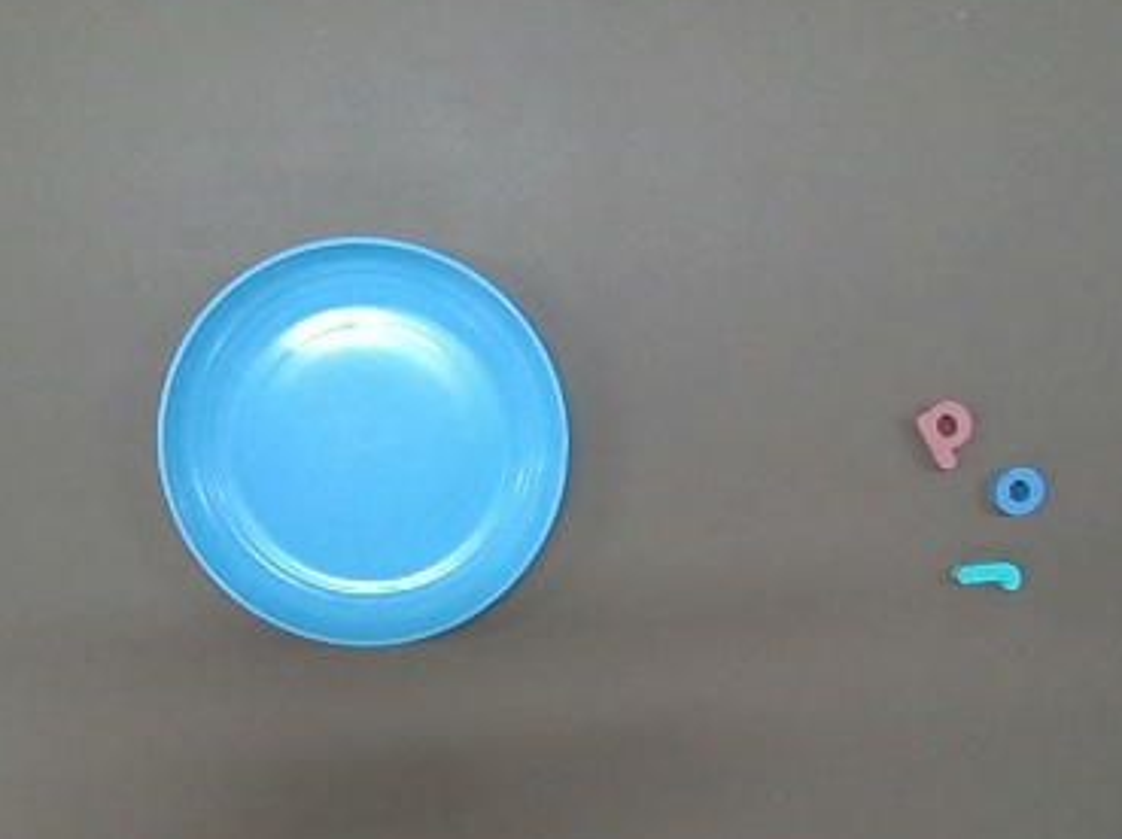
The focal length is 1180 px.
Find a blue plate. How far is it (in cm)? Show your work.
Location: (360, 445)
Edges: (159, 442), (570, 442)
Size in pixels = 570 − 159 = 411 px
True size ≈ 19.8 cm
Distance = focal length × true size / size in pixels = 1180 × 19.8 / 411 = 56.8 cm
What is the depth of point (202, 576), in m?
0.60
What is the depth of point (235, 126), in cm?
56.5
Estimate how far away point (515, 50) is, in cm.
56.2
